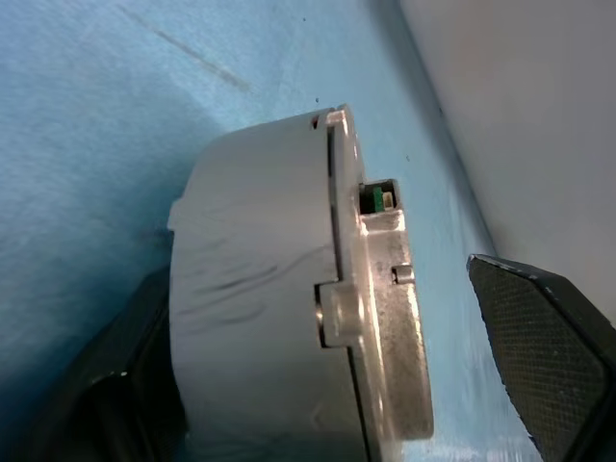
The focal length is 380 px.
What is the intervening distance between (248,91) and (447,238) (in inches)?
10.31

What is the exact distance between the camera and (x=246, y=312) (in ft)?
0.197

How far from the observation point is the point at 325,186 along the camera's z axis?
67 mm

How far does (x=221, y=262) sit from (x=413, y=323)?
0.036m

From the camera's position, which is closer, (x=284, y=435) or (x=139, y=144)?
(x=284, y=435)

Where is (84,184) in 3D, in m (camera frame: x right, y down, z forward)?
(-0.047, -0.010, 0.080)

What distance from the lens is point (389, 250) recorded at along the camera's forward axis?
0.073m

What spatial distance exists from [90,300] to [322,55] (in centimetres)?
16.8

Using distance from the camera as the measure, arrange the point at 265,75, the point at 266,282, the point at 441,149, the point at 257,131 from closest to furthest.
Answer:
the point at 266,282
the point at 257,131
the point at 265,75
the point at 441,149

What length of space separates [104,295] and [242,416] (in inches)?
1.60

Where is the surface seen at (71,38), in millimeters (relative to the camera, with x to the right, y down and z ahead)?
(-52, -43, 83)

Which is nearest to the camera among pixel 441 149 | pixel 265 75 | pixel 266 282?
pixel 266 282

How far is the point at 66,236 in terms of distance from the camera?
0.076 metres

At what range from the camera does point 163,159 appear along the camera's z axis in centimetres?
9.8

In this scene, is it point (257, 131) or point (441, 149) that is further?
point (441, 149)

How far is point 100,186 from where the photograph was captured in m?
0.083

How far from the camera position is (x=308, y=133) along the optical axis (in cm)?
7.6

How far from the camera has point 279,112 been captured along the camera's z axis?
0.493 ft

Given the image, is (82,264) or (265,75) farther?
(265,75)

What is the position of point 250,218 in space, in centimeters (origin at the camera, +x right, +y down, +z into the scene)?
(-1.0, -0.2, 6.5)

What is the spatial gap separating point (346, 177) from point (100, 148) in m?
0.057

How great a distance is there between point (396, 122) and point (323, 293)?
252mm

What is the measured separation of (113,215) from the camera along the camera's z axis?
8.4cm
